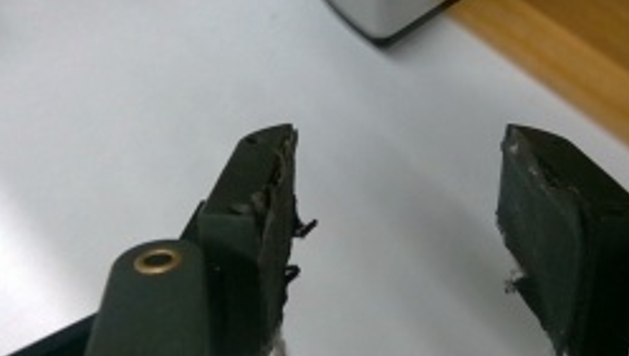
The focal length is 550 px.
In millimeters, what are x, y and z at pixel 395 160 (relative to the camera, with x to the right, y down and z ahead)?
(30, -7, 200)

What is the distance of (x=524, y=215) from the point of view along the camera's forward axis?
85mm

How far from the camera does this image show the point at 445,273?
187 mm

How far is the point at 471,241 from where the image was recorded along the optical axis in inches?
7.43

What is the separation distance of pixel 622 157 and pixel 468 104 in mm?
58

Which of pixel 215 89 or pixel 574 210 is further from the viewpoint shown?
pixel 215 89

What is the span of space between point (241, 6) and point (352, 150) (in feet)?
0.259

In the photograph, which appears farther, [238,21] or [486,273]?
[238,21]

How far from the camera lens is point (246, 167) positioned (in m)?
0.086

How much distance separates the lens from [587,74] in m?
0.192

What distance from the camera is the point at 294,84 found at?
0.213 m

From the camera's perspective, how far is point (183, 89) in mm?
217

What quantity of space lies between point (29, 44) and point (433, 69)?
0.547 ft

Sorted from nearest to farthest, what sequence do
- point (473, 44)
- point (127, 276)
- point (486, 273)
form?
point (127, 276), point (486, 273), point (473, 44)

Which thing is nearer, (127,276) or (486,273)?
(127,276)

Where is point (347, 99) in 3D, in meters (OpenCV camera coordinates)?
(0.013, -0.030, 0.209)

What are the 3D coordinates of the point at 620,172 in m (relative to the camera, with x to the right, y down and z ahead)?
(0.109, -0.002, 0.189)

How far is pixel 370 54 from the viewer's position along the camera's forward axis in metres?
0.213

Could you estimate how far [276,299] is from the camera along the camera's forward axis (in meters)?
0.086

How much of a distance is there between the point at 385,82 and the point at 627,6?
0.330 ft

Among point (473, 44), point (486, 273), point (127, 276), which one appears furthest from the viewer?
point (473, 44)

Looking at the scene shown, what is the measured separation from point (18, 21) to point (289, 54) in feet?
0.387

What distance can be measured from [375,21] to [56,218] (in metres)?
0.136
